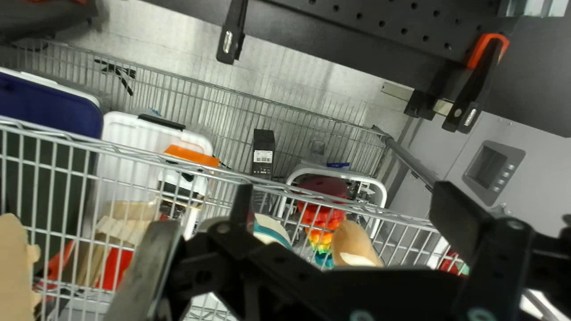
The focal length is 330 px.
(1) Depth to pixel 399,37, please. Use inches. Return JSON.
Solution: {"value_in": 14.0}
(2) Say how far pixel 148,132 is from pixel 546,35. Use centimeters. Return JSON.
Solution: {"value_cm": 83.7}
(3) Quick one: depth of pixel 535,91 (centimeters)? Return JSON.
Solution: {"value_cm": 39.5}
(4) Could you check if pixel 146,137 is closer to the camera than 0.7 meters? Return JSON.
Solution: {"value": false}
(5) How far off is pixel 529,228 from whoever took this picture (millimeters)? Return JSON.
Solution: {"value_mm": 116}
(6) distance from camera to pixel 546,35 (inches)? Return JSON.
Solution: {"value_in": 14.6}
